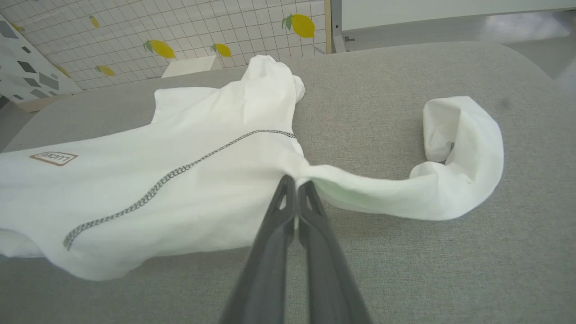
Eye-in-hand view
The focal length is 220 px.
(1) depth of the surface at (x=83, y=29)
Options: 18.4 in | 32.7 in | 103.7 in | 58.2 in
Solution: 32.7 in
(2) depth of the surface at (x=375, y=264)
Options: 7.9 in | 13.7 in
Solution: 7.9 in
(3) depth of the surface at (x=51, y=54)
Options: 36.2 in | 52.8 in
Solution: 36.2 in
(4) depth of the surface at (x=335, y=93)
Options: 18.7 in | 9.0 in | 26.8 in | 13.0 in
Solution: 13.0 in
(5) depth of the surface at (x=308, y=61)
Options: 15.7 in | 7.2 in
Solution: 15.7 in
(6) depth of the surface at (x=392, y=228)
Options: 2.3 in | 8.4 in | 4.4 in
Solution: 8.4 in
